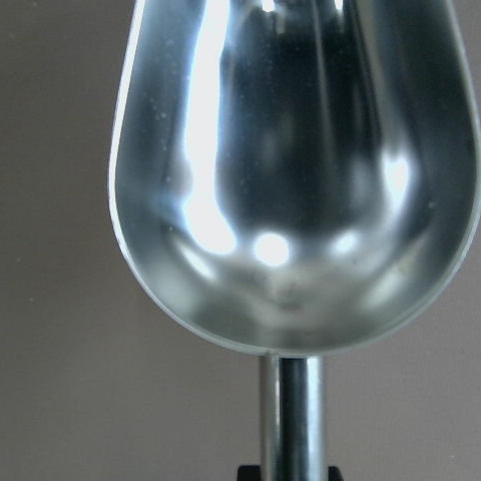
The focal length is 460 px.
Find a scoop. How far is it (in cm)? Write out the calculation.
Position in the image: (298, 162)
Edges: (117, 239), (470, 239)
Apparent span = 470 - 117 = 353 px
Physical span ~ 10.6 cm
Distance = focal length * physical span / apparent span = 460 * 10.6 / 353 = 13.8 cm
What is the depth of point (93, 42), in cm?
19.1
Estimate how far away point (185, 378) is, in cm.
22.0
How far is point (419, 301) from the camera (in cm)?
13.0
